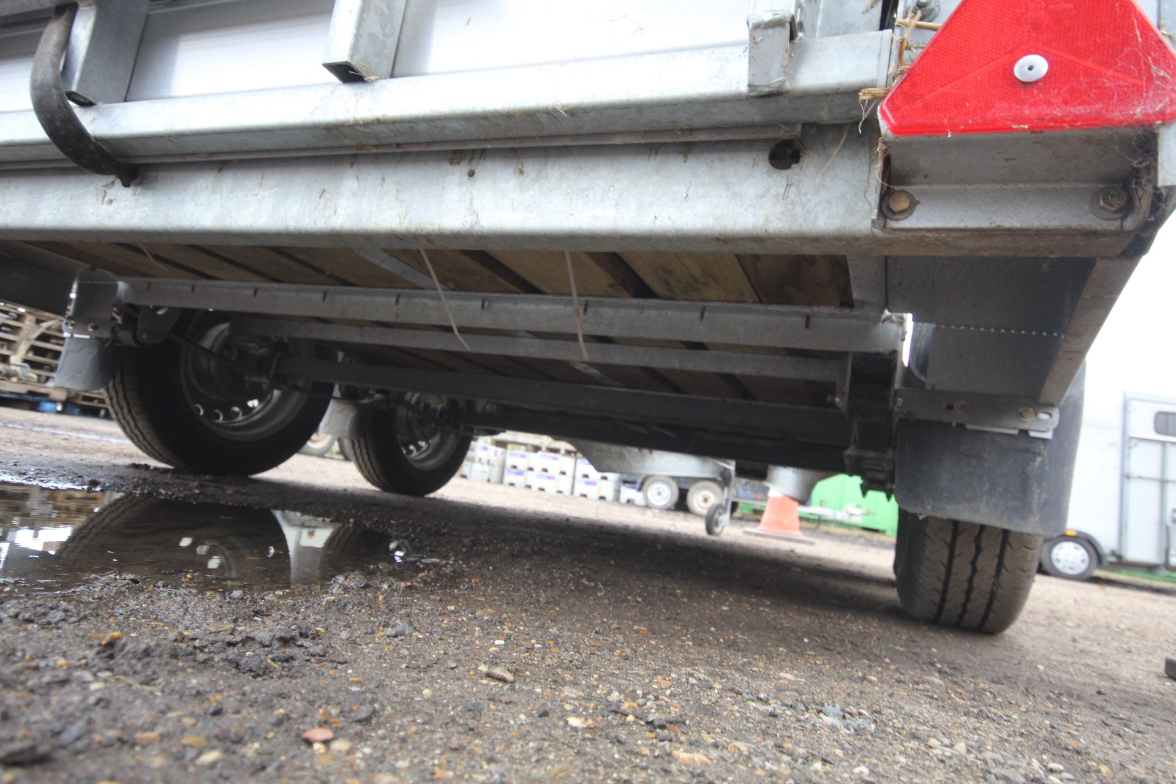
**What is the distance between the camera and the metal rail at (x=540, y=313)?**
118 cm

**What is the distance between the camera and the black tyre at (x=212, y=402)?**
183 cm

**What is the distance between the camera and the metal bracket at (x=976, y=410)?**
111 cm

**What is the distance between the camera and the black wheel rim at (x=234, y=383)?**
185 cm

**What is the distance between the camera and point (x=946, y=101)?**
64 cm

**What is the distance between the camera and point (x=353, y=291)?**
132 cm

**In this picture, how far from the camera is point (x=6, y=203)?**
107 cm

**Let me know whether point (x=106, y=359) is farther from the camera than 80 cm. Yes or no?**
yes

